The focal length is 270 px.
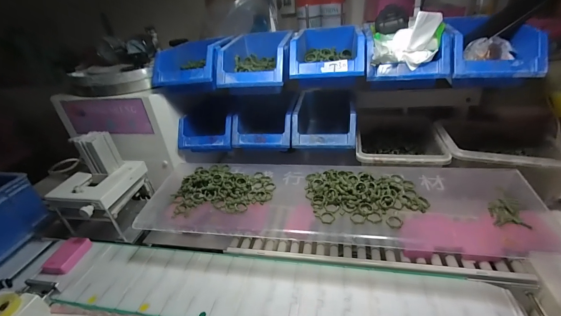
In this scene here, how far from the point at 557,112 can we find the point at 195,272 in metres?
0.690

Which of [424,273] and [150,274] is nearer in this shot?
[424,273]

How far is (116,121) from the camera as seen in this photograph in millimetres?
562

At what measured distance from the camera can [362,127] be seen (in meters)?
0.632

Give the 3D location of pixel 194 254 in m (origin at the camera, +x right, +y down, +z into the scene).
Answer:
(-0.154, 0.172, 0.488)

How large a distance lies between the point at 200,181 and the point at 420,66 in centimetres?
40.4

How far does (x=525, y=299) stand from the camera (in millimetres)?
394

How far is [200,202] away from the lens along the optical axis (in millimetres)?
460

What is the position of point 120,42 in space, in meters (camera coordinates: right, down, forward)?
(-0.359, -0.259, 0.615)

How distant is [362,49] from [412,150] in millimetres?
270

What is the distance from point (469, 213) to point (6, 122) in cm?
136.0

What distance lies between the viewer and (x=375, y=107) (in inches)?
25.09

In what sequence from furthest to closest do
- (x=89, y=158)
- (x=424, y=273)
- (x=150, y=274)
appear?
(x=89, y=158) > (x=150, y=274) > (x=424, y=273)

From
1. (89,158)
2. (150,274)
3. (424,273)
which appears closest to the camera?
(424,273)

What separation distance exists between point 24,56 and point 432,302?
4.288ft

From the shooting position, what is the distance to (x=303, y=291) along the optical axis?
1.331ft

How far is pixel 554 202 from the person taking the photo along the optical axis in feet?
1.575

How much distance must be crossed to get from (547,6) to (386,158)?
57.7cm

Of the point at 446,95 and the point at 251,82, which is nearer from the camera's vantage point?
the point at 251,82

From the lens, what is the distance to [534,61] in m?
0.387

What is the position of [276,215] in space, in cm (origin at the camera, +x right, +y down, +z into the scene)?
(-0.7, 11.9, 56.7)

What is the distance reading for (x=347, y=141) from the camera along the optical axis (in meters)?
0.508

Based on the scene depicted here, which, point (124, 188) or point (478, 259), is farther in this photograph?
point (124, 188)
